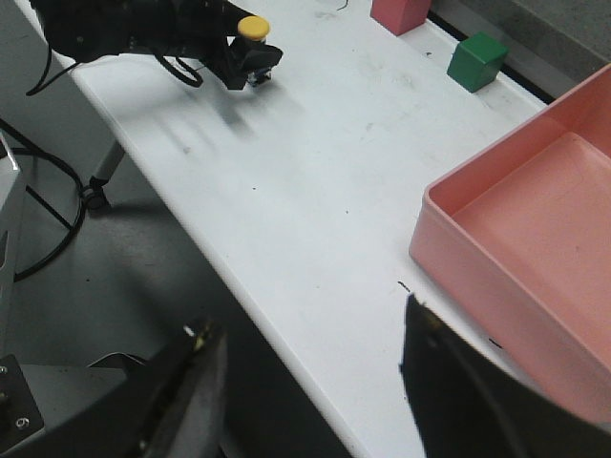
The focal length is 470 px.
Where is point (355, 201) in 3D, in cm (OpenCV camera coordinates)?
(5.9, -1.8, 51.9)

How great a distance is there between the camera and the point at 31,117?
1.484 m

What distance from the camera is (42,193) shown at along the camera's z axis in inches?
53.05

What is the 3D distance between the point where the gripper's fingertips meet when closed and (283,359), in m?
0.325

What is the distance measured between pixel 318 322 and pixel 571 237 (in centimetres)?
28.9

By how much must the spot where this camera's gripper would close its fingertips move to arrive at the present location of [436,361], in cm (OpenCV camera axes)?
(2.2, -0.5, -2.8)

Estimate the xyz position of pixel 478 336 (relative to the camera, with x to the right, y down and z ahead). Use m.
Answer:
(0.165, 0.111, 0.444)

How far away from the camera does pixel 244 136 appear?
0.558 meters

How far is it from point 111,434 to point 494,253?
477mm

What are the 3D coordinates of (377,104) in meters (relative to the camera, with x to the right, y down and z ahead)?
(0.096, -0.146, 0.604)

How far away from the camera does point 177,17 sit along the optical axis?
0.470 metres

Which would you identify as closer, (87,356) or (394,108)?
(394,108)

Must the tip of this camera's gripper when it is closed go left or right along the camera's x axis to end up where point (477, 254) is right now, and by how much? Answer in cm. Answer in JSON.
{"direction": "right", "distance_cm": 14.0}

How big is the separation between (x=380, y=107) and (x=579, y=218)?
262mm

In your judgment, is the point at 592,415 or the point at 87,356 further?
the point at 87,356

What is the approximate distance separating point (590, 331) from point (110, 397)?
485 mm

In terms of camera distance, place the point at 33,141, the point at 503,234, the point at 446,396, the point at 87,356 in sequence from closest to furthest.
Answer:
the point at 446,396
the point at 503,234
the point at 87,356
the point at 33,141

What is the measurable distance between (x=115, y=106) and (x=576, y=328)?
0.552m

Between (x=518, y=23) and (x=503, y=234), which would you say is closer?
(x=503, y=234)

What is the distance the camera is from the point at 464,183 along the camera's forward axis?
460mm

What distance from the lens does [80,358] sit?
1111 mm

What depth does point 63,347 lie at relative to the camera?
1120 mm

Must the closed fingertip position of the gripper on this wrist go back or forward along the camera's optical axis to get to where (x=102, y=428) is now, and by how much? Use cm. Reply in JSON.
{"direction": "back", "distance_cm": 4.8}

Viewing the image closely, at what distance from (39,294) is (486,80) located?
1127 millimetres

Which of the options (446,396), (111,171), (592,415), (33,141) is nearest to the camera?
(446,396)

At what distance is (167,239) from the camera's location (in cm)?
128.9

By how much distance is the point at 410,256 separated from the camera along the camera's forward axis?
0.483 meters
